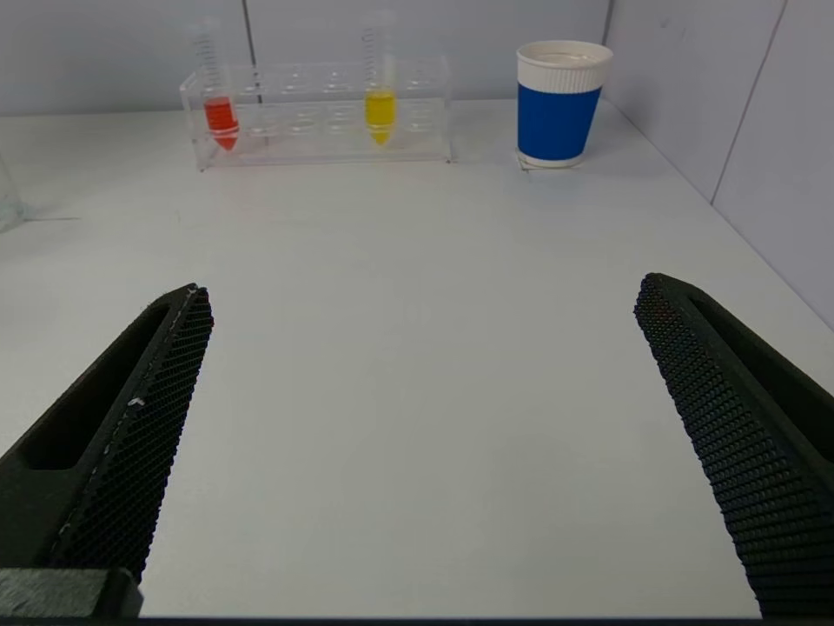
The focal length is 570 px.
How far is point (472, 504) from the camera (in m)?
0.241
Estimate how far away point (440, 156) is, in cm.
52.6
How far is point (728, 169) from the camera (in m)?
0.415
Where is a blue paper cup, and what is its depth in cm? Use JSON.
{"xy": [563, 66], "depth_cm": 44.0}
